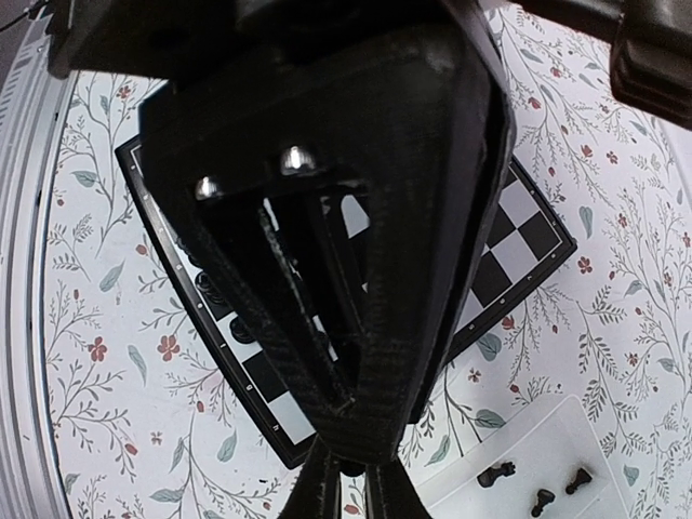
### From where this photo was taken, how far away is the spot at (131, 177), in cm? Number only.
25.2

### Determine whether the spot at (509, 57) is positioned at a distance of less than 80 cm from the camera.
yes

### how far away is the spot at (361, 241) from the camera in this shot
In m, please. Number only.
0.251

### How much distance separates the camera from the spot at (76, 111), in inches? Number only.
10.9

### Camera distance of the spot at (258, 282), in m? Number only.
0.069

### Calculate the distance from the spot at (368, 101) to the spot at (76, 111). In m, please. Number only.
0.380

